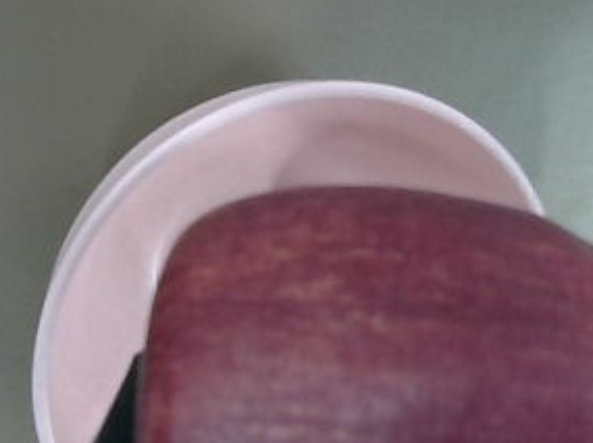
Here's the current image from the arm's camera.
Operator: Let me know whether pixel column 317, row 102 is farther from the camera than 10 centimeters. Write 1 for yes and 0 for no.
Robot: 1
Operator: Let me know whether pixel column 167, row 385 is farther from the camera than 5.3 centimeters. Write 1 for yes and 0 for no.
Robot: 1
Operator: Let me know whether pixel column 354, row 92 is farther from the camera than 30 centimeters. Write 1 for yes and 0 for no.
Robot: 0
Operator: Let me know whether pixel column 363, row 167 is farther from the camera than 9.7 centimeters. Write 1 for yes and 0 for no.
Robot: 1
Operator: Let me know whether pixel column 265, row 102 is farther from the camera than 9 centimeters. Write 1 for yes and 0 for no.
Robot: 1
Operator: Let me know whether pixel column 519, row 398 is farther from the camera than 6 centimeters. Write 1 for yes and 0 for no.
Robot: 1
